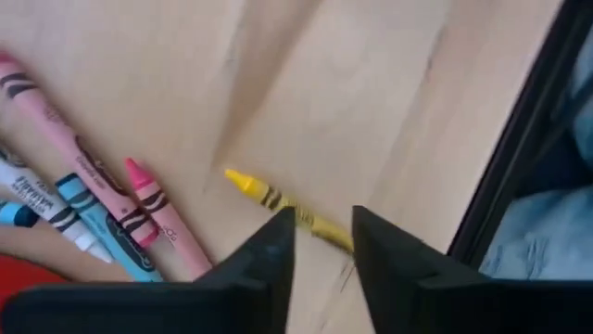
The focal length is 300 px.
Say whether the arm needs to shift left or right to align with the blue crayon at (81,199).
left
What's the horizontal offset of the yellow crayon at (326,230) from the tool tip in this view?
0.3 cm right
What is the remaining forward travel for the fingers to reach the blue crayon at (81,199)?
~0.7 cm
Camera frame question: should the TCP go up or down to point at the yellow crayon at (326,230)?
down
